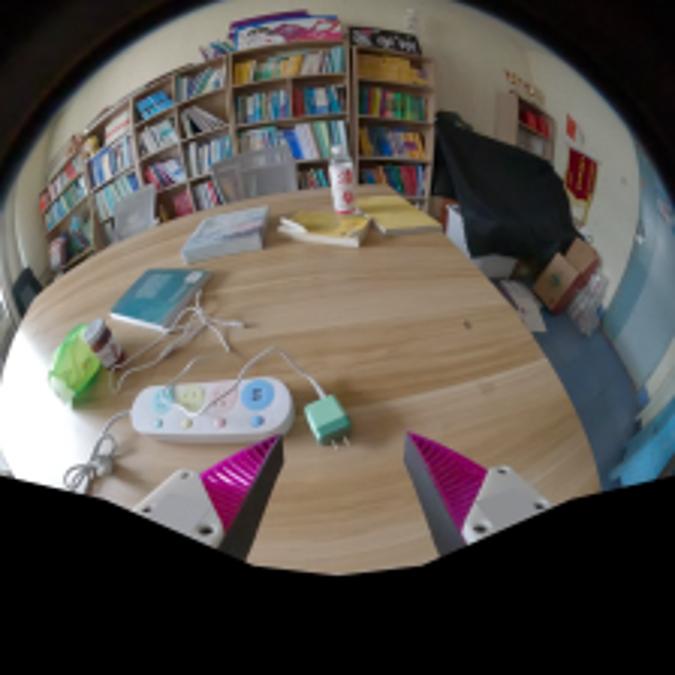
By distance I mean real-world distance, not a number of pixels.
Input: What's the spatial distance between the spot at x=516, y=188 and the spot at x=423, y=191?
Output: 81 centimeters.
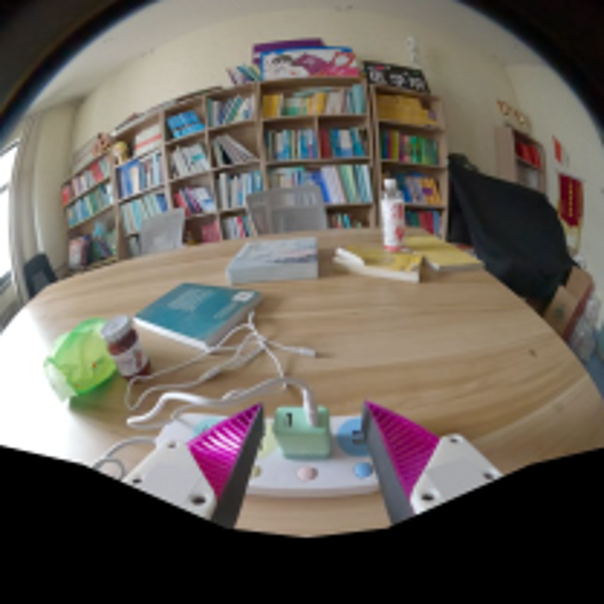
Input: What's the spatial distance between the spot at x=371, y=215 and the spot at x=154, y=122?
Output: 208 centimeters.
